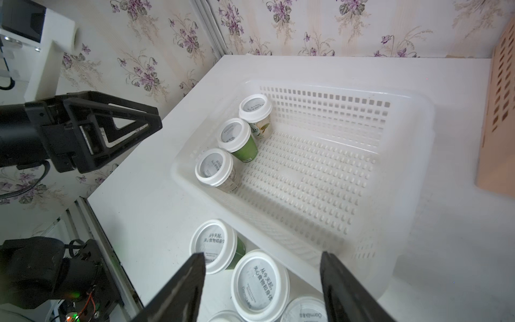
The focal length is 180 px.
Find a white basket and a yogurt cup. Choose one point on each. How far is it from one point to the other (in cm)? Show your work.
White basket: pixel (328, 192), depth ≈ 31.9 cm
Yogurt cup: pixel (256, 105), depth ≈ 39.1 cm
Difference across the image ≈ 20.7 cm
Depth difference = 39.1 − 31.9 = 7.2 cm
Distance = √(difference across the image² + depth difference²) = √(20.7² + 7.2²) = 21.9 cm
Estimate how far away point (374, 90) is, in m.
0.278
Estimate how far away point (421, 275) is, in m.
0.226
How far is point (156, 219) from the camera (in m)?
0.422
